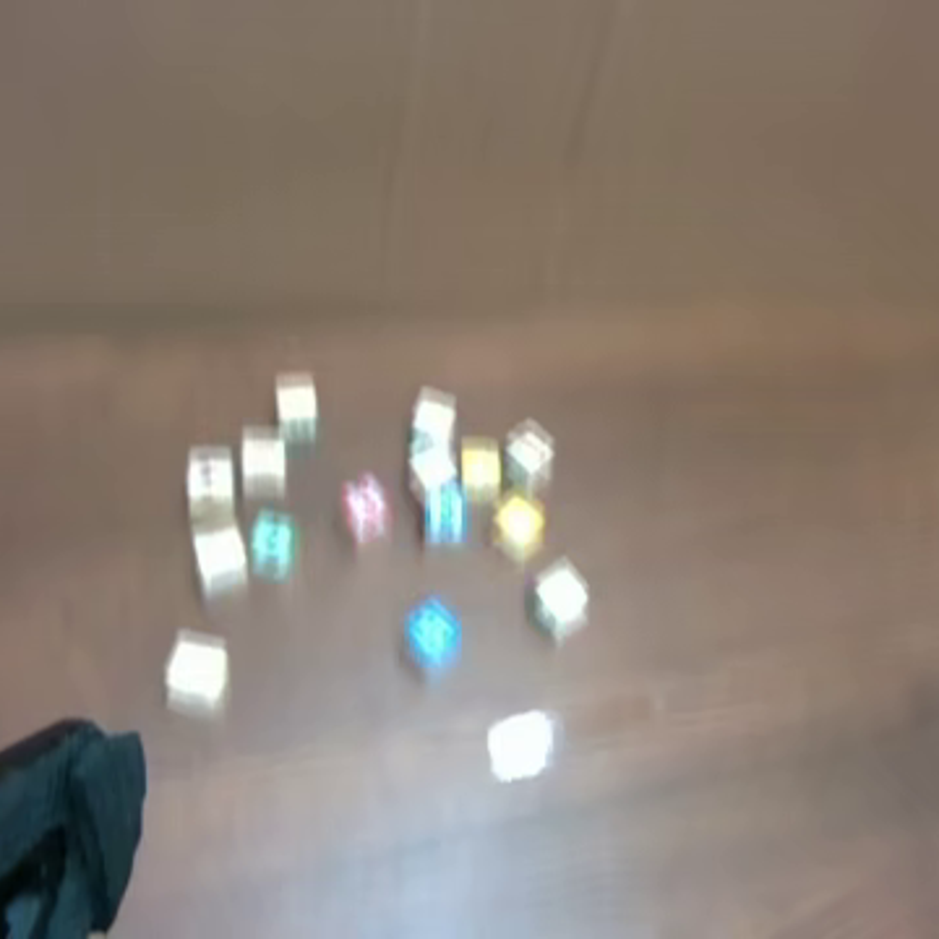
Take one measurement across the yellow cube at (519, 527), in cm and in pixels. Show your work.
Real span ≈ 5.1 cm
Edge pixels: (519, 494), (519, 559)
Span in the image = 559 - 494 = 65 px
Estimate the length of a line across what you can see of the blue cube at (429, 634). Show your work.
Real span ≈ 4.5 cm
Edge pixels: (410, 614), (456, 661)
Span in the image = √((456 - 410)² + (661 - 614)²) = 66 px
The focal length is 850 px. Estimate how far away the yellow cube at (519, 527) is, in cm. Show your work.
Distance = focal length × real span / span in the image = 850 × 5.1 / 65 = 66.7 cm
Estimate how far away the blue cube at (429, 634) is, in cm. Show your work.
Distance = focal length × real span / span in the image = 850 × 4.5 / 66 = 58.0 cm
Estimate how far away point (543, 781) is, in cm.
56.6
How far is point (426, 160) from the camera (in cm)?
65.4
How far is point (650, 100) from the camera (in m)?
0.658
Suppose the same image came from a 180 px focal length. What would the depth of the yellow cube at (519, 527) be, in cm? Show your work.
Distance = focal length × real span / span in the image = 180 × 5.1 / 65 = 14.1 cm
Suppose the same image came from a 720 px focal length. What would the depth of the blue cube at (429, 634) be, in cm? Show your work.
Distance = focal length × real span / span in the image = 720 × 4.5 / 66 = 49.1 cm
